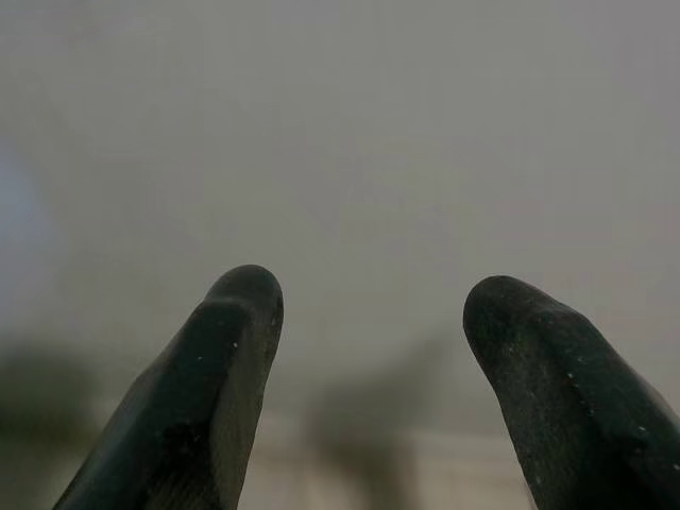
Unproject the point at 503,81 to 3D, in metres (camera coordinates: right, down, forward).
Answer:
(0.079, -0.085, 0.216)

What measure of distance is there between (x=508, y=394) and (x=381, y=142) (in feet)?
0.63

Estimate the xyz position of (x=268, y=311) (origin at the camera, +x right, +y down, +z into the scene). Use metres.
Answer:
(-0.015, 0.012, 0.089)

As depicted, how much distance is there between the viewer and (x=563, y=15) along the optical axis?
19.0 cm

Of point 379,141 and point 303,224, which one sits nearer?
point 379,141

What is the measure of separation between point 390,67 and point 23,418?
3.317 feet

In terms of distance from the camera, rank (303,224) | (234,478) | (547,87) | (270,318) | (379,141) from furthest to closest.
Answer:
1. (303,224)
2. (379,141)
3. (547,87)
4. (270,318)
5. (234,478)

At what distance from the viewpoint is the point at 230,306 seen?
0.07 meters

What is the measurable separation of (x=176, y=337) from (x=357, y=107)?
7.48 inches

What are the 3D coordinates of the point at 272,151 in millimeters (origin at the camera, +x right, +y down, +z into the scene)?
(-43, -61, 260)

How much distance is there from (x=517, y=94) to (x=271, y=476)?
31.23 inches

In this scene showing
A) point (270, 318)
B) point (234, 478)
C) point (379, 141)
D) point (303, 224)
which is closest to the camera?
point (234, 478)

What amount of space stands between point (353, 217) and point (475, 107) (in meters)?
0.11

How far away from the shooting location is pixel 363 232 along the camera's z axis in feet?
1.02

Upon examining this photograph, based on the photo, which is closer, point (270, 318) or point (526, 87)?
point (270, 318)

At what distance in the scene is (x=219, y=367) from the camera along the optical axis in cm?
6.1

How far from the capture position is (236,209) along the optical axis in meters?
0.30

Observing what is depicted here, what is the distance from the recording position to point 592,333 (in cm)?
7.0

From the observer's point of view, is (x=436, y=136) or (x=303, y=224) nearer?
(x=436, y=136)

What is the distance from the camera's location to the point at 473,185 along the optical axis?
271 mm

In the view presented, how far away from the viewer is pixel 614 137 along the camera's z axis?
23.8cm

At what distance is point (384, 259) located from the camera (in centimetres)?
33.3

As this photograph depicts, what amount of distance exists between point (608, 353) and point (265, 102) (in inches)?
8.33
